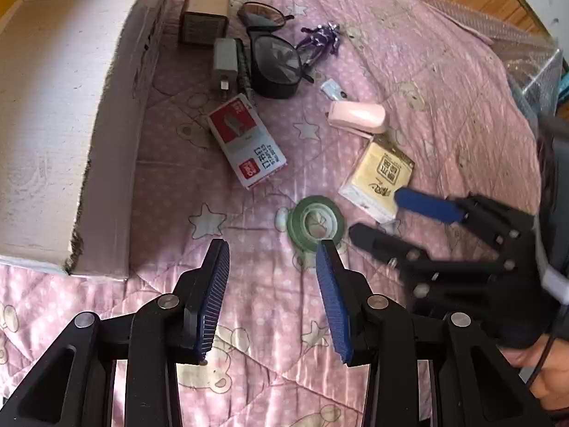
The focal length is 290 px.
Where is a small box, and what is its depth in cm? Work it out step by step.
Location: (251, 151)
Endpoints: (221, 105), (267, 176)
Span in pixels = sqrt((267 - 221)**2 + (176 - 105)**2) = 85 px
True span ~ 6.8 cm
Distance from the camera = focal length * true span / span in pixels = 290 * 6.8 / 85 = 23.2 cm
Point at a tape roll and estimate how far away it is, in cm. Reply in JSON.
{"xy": [315, 220], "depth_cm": 23.4}
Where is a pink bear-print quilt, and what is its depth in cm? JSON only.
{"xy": [272, 390], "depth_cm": 16.9}
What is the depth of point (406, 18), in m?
0.465
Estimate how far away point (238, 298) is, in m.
0.190
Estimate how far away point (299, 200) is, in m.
0.237
